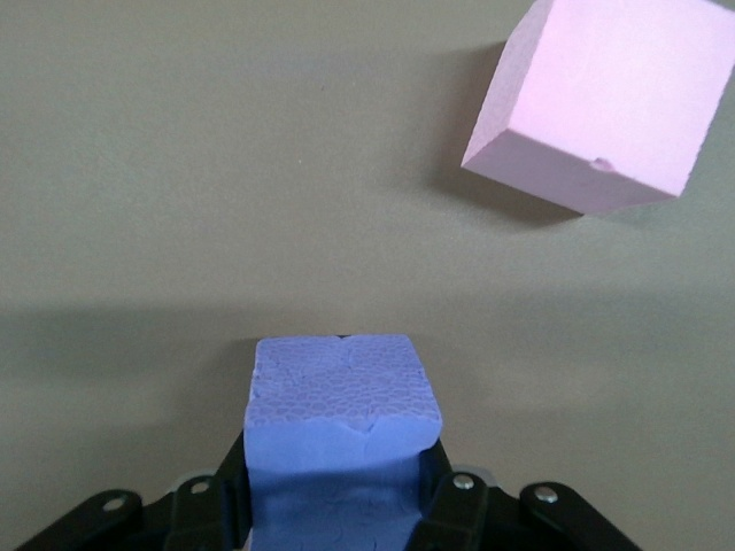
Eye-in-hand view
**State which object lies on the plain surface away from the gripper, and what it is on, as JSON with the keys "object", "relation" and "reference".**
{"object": "pink block", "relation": "on", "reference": "grey surface"}

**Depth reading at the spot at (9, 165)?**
around 18.9cm

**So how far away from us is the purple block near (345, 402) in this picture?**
around 13.8cm

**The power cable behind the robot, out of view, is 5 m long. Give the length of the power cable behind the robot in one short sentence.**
The power cable is 5 m long.

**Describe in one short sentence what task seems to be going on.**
A gripper seems to be picking up or placing foam blocks on a flat surface.

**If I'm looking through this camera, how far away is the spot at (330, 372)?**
around 15.4cm

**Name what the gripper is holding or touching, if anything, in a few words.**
A blue foam block

